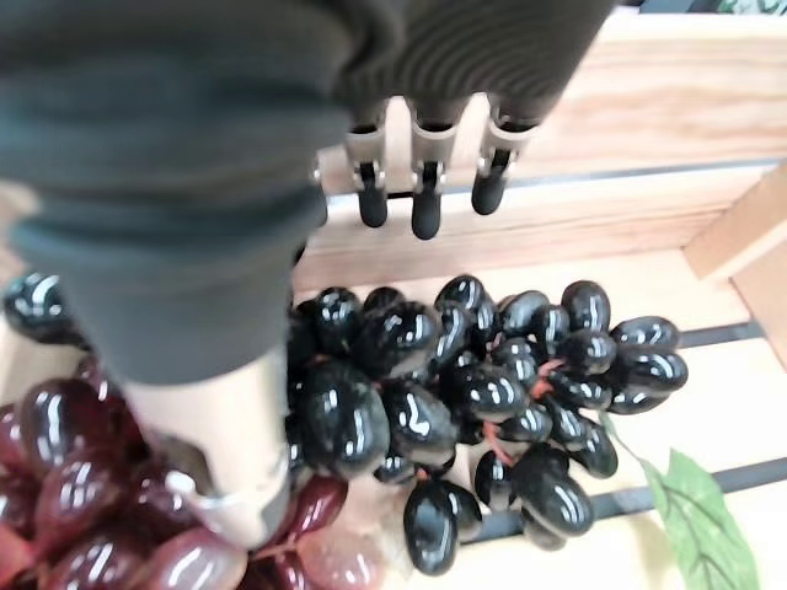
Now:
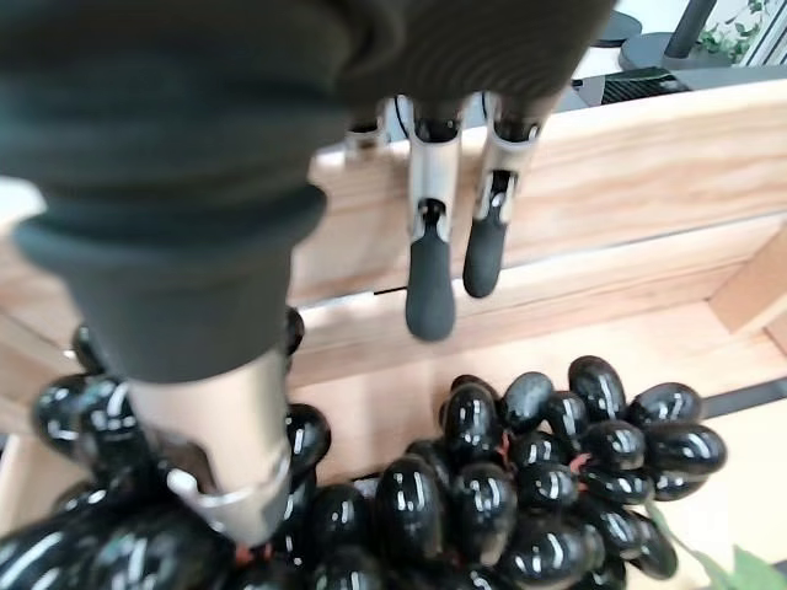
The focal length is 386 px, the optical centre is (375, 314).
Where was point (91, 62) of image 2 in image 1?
on the gripper
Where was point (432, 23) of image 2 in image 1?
on the gripper
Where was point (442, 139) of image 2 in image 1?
on the gripper
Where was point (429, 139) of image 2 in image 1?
on the gripper
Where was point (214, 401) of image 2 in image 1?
on the gripper
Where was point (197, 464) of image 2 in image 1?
on the gripper
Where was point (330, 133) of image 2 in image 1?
on the gripper
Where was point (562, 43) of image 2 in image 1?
on the gripper
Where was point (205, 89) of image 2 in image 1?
on the gripper
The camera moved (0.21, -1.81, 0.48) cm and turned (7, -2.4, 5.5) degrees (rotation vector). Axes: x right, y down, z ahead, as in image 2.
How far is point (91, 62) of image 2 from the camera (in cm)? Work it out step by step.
Match in image 1: it moves with the camera, so can't triangulate
Depth by eye ≈ 4.1 cm
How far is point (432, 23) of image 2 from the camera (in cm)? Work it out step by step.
Match in image 1: it moves with the camera, so can't triangulate
Depth by eye ≈ 5.3 cm
